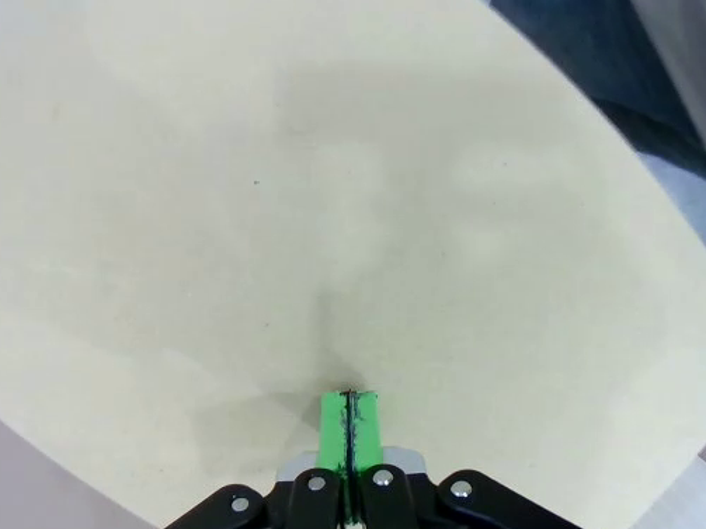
Measured from the camera, the point at (684,355) is 6.5 in away.
The range from the camera to the point at (524,257) is 6.0 in.
Judging by eye, the point at (103,162) is 5.4 in from the camera.
